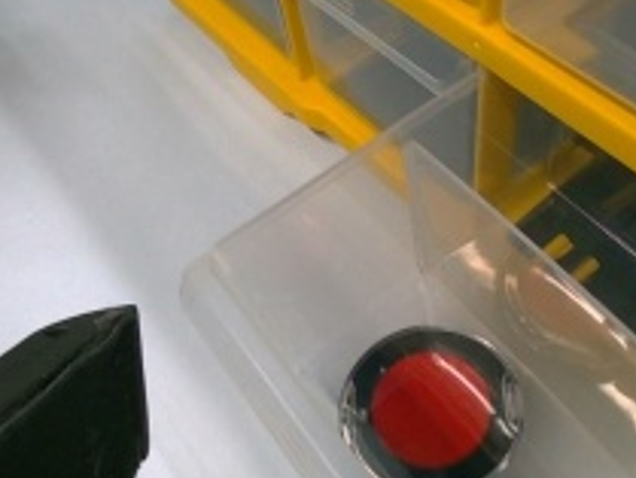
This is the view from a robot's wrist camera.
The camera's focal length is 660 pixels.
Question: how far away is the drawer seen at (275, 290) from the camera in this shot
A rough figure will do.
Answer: Roughly 22cm.

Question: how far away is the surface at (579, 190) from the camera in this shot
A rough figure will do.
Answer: Roughly 27cm.

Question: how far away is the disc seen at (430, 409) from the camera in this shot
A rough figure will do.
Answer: Roughly 22cm.

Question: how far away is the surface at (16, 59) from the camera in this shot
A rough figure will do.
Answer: Roughly 42cm.

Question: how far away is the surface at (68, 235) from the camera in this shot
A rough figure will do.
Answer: Roughly 33cm.

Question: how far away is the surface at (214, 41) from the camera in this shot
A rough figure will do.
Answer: Roughly 38cm.

